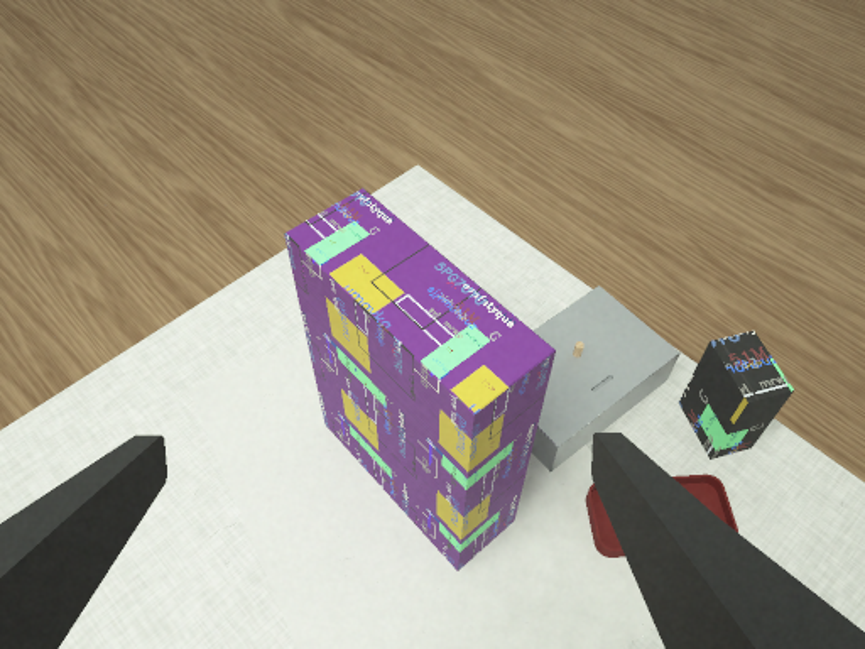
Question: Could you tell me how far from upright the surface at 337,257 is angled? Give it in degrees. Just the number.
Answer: 90

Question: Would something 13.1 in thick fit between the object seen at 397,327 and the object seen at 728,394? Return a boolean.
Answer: False

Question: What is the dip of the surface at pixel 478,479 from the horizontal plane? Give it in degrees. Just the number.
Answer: 90

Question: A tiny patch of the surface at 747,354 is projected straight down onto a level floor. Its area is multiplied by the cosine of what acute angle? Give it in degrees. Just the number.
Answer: 0

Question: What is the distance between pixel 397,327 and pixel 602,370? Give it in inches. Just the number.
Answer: 10.7

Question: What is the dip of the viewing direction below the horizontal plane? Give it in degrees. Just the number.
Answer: 53

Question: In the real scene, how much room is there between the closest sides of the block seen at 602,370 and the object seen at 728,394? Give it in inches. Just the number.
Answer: 0.8

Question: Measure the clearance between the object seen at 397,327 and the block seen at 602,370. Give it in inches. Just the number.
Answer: 2.1

